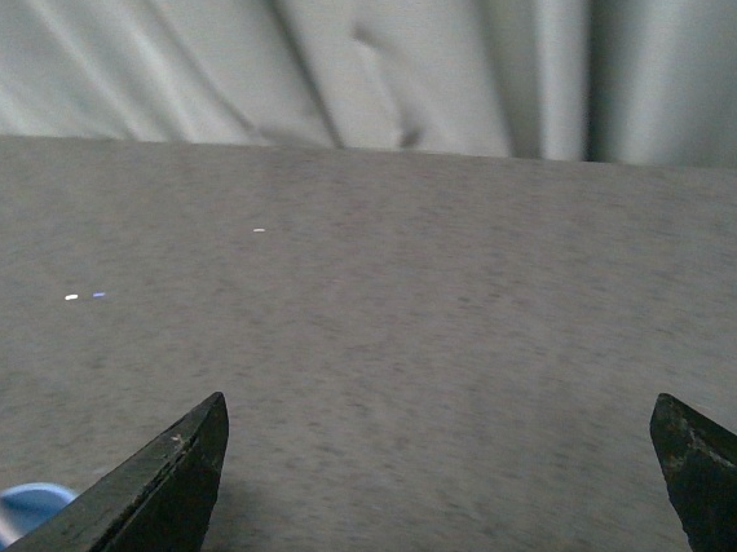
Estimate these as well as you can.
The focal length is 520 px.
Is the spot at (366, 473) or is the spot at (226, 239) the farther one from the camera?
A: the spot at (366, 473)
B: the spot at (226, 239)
B
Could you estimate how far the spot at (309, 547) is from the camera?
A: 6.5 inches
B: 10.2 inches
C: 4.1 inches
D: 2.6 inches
B
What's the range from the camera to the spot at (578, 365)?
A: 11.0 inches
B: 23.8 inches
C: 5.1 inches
A
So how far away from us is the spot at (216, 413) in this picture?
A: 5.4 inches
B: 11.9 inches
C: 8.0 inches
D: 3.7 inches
D
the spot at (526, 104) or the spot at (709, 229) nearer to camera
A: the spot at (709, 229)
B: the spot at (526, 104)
A
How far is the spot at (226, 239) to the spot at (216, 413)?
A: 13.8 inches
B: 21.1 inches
A
